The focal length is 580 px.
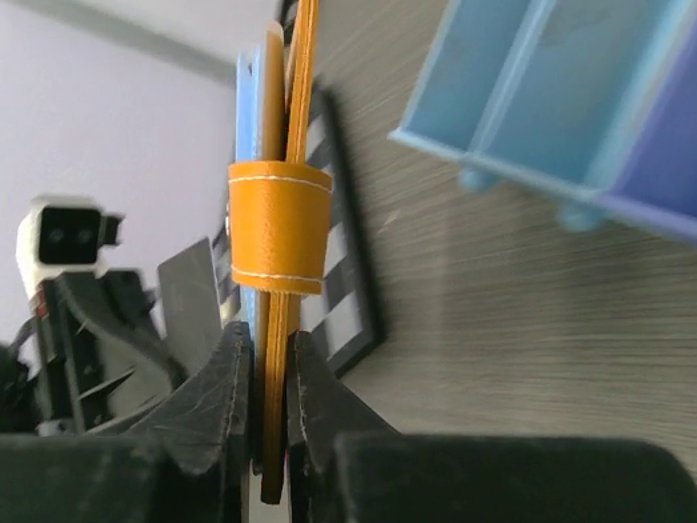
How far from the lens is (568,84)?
11.29 inches

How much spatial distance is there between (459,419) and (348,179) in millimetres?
247

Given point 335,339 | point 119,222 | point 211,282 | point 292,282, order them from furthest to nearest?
point 335,339, point 119,222, point 211,282, point 292,282

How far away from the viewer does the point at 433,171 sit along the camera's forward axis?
0.429m

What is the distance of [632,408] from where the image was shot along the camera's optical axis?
0.265 metres

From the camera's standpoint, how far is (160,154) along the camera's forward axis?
0.866 metres

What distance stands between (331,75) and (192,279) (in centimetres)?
41.6

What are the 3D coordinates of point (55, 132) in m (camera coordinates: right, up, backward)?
(-0.421, 0.185, -0.786)

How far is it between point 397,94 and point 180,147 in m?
0.493

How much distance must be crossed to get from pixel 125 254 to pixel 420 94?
614 millimetres

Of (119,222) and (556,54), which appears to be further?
(119,222)

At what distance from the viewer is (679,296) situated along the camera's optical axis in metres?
0.261

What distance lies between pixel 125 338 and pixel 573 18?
0.874ft

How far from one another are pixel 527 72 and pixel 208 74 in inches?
29.52

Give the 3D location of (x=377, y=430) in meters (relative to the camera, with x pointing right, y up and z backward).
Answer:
(0.004, -0.025, -0.084)

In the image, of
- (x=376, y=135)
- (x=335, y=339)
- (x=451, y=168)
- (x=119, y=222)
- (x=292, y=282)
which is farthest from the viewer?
(x=376, y=135)

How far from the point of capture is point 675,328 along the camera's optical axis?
259mm

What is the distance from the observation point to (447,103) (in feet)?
1.129

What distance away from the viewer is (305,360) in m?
0.116

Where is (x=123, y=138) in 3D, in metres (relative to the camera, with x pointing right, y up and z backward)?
(-0.340, 0.186, -0.837)

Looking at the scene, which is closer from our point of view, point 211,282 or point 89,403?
point 211,282

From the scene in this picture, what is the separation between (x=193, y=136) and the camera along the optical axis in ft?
2.945

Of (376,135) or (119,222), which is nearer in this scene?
(119,222)
